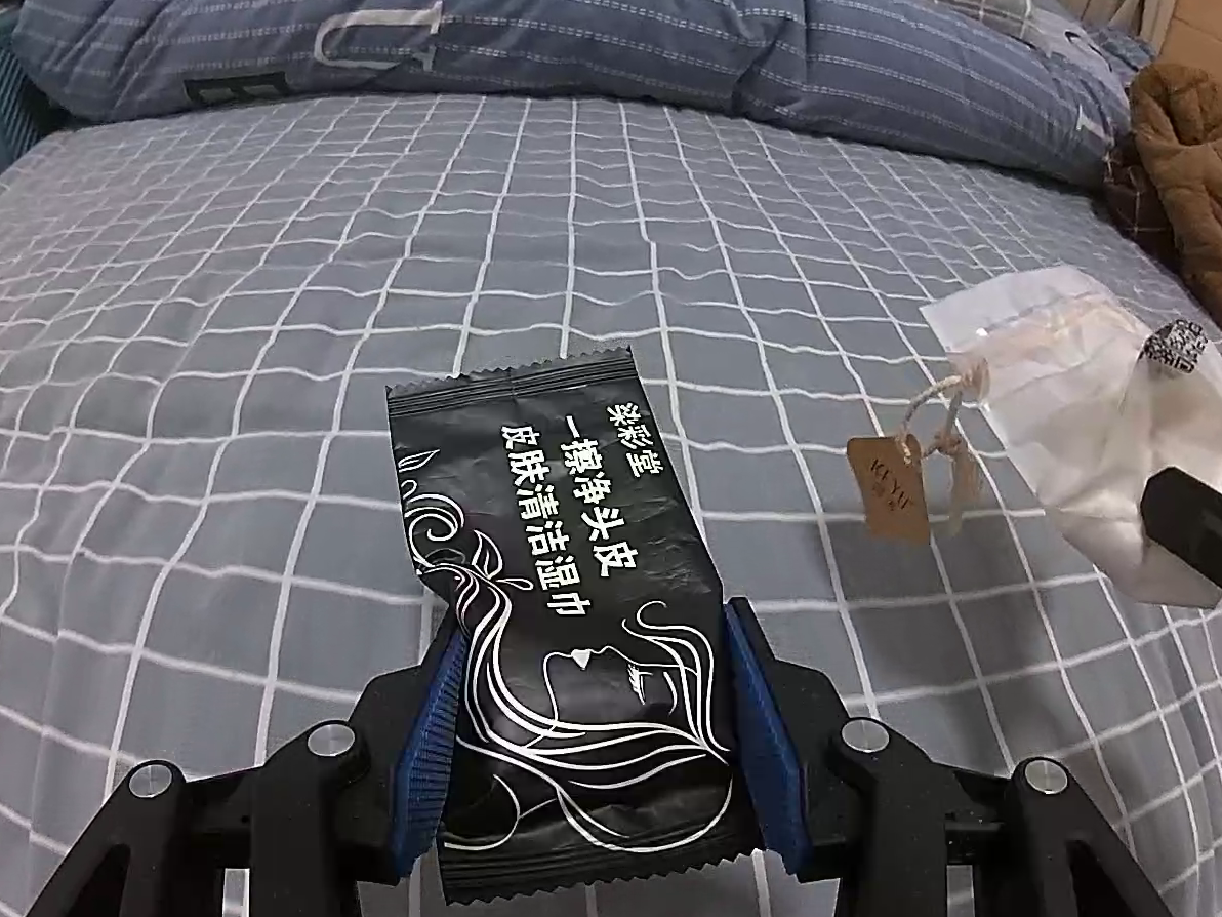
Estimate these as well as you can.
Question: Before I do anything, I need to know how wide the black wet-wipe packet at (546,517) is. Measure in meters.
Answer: Roughly 0.047 meters.

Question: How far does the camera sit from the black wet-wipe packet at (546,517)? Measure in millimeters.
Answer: Roughly 127 millimeters.

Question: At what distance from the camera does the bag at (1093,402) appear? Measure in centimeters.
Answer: Roughly 12.0 centimeters.

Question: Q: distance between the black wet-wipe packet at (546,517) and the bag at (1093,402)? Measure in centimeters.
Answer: Roughly 13.7 centimeters.

